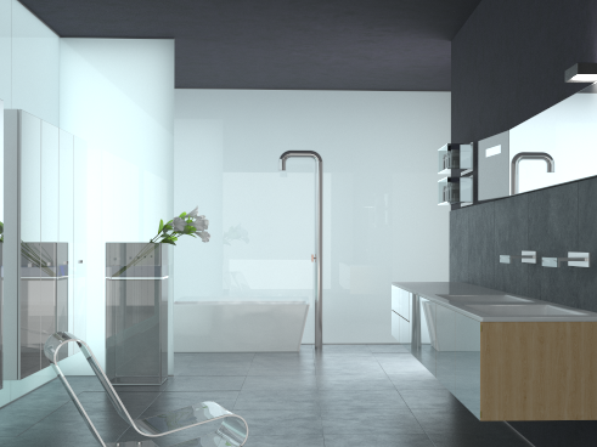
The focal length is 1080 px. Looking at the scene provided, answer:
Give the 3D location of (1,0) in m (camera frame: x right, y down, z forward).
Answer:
(-2.65, -2.00, 9.88)

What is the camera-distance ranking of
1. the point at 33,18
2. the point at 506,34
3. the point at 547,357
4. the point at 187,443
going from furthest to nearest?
the point at 33,18
the point at 506,34
the point at 187,443
the point at 547,357

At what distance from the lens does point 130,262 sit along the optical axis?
37.3 feet

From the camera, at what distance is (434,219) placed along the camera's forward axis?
630 inches

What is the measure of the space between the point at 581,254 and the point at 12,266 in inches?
188

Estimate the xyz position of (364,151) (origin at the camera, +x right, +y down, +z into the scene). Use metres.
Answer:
(0.98, -1.07, 16.03)

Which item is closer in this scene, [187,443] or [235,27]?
[187,443]

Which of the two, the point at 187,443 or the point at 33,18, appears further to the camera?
the point at 33,18

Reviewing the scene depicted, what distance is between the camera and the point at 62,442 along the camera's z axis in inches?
317

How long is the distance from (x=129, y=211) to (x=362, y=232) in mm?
4779

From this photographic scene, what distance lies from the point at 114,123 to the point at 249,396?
3.65 m

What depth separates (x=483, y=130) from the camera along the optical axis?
10.0 m

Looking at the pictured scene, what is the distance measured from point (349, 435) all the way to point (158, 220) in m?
4.67

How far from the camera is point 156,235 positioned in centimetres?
1216

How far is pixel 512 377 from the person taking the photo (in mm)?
5699

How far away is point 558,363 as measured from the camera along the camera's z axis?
570cm

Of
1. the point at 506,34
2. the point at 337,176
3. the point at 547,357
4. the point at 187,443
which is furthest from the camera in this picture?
the point at 337,176

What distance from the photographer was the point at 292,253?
1599 cm

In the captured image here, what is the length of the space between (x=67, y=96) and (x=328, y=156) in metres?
4.89

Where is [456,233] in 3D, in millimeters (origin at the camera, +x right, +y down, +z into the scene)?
(1708, 112, 11562)

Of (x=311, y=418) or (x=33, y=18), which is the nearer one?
(x=311, y=418)

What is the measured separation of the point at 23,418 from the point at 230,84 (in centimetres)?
754

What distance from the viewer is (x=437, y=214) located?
1601 cm
